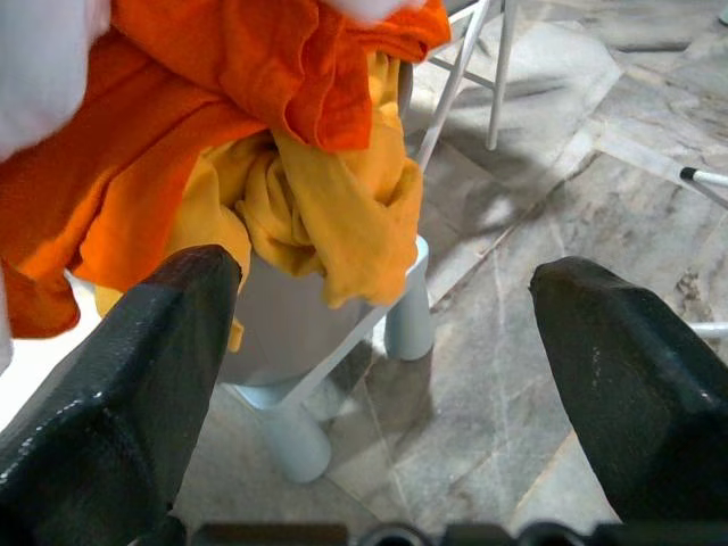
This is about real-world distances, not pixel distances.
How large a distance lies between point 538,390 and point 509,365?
6.1cm

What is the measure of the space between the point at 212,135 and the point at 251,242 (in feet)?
0.19

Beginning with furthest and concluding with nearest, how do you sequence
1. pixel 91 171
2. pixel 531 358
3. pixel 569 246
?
pixel 569 246 > pixel 531 358 > pixel 91 171

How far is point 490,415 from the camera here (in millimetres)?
751

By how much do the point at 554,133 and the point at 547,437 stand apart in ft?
2.42

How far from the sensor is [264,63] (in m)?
0.19

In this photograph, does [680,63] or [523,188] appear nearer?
[523,188]

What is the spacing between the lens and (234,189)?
22.5 centimetres

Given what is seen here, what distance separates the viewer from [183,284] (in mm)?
76

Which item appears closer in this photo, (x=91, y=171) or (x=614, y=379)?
(x=614, y=379)

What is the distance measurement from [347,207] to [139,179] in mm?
89

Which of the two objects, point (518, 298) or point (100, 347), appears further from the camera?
point (518, 298)

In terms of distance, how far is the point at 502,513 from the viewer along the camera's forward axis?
0.67 metres

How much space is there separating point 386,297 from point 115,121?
147 mm

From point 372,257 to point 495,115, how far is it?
2.893ft

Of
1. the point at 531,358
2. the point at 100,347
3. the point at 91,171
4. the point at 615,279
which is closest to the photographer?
the point at 100,347

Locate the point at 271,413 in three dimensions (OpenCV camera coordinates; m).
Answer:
(-0.100, 0.154, 0.503)

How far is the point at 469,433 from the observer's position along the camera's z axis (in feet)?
2.41

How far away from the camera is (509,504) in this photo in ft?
2.22

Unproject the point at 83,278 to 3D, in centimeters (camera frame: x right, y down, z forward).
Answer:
(-12.3, 0.3, 20.3)

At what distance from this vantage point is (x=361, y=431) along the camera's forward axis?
29.33 inches

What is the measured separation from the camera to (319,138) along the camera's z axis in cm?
19.8

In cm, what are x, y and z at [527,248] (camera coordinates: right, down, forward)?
(33.4, -4.8, 93.8)
